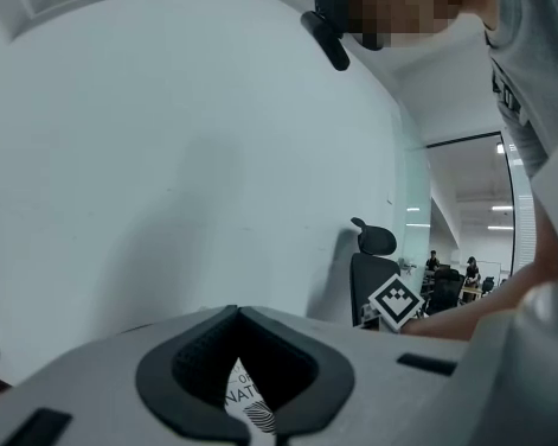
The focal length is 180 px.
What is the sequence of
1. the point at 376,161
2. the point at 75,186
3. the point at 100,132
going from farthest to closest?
the point at 376,161 > the point at 100,132 > the point at 75,186

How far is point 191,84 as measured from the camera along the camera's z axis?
19.23 inches

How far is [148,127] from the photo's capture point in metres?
0.419

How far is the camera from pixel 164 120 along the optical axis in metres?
0.445

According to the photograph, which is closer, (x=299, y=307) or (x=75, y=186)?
(x=75, y=186)

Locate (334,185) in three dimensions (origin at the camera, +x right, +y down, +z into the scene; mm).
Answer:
(278, -183, 889)

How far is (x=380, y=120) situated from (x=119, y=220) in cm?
173.2

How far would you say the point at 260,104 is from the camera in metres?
0.648

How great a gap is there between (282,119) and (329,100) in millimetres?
413

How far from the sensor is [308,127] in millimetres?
795

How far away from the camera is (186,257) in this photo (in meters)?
0.499

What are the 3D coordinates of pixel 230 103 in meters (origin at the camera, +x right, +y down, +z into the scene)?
(-0.162, -0.446, 0.575)

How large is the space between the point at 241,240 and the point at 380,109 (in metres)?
1.548

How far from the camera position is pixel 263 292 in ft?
2.170

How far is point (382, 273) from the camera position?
0.843 meters

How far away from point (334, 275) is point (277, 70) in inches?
40.66

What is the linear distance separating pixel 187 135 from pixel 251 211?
33.9 centimetres

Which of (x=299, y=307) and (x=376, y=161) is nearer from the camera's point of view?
(x=299, y=307)

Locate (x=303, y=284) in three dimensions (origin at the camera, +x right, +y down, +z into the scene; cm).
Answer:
(11.5, 26.8, 78.2)

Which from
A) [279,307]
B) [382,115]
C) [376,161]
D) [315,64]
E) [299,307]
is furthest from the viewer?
[382,115]

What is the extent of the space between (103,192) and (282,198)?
61.5 centimetres

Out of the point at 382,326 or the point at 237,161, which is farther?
the point at 237,161

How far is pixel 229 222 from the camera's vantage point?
58.2 cm
